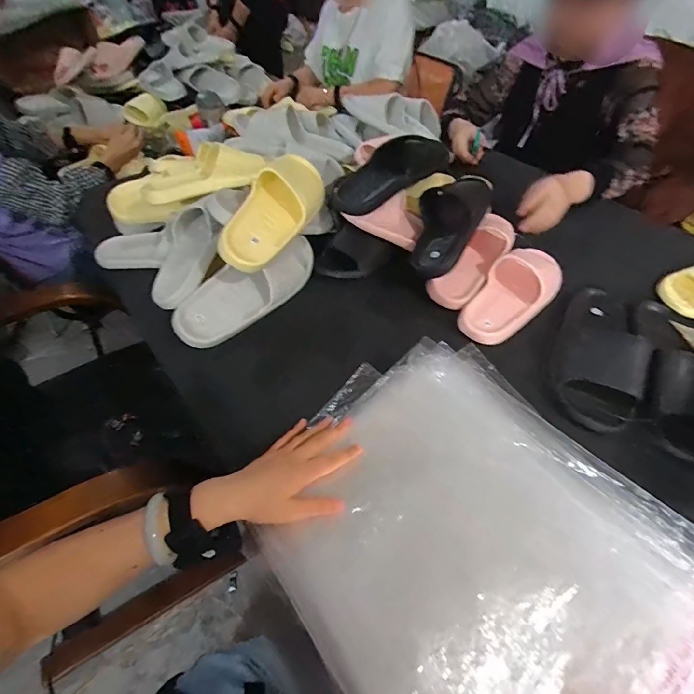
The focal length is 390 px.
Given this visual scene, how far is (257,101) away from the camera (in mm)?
1483

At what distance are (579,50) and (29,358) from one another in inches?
80.86

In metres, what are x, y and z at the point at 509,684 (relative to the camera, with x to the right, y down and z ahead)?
(0.139, 0.288, 0.330)

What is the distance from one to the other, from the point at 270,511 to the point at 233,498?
0.041 metres

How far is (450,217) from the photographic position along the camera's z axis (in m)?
0.677

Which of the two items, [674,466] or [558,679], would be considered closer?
[558,679]

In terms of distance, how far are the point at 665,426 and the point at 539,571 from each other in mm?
271

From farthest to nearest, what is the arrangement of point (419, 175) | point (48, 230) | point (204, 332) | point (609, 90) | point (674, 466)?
point (48, 230) > point (609, 90) > point (419, 175) > point (204, 332) > point (674, 466)

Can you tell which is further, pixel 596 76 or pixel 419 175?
pixel 596 76

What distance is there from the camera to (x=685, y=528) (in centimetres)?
37.4

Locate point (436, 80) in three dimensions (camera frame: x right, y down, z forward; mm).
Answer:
(403, -1203, 1748)

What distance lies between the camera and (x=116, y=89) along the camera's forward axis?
145.4 cm

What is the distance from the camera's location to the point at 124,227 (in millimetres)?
821

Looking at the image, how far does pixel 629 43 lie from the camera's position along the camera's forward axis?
0.899 metres

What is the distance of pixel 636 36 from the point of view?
2.956 ft

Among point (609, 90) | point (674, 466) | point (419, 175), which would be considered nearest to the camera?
point (674, 466)

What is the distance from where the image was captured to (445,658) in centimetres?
34.2

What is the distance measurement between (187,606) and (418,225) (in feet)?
3.719

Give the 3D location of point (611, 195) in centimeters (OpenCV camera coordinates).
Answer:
(54.9, -31.5, 80.2)

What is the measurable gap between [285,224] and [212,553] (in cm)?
46.3

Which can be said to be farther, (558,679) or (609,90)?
(609,90)

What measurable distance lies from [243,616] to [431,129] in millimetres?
1397

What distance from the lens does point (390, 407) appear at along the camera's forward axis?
498 millimetres
